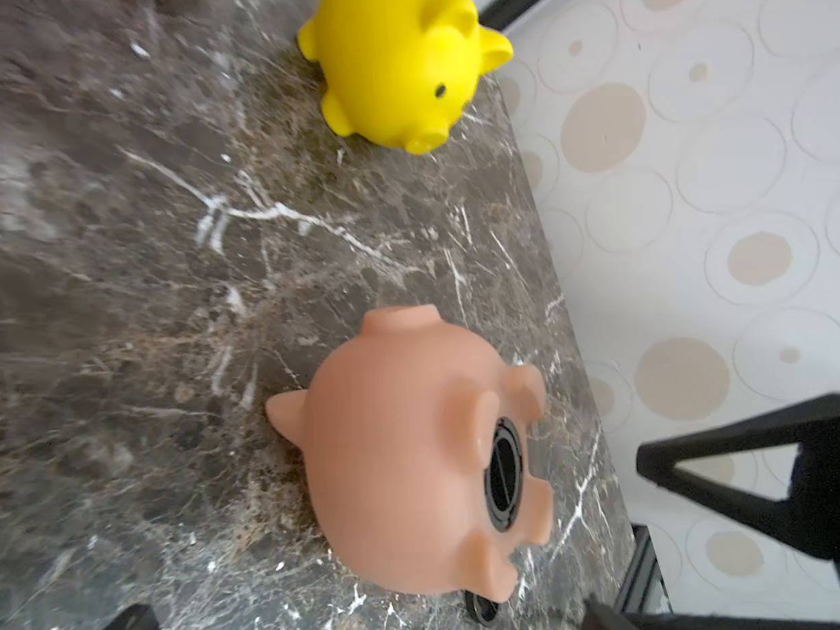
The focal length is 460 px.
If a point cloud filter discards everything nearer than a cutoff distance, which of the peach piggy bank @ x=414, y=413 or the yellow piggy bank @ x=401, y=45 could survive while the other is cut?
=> The yellow piggy bank
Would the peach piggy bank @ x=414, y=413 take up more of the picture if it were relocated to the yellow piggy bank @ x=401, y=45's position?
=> No
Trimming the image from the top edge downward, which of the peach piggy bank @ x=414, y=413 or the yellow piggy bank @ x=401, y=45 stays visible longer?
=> The peach piggy bank
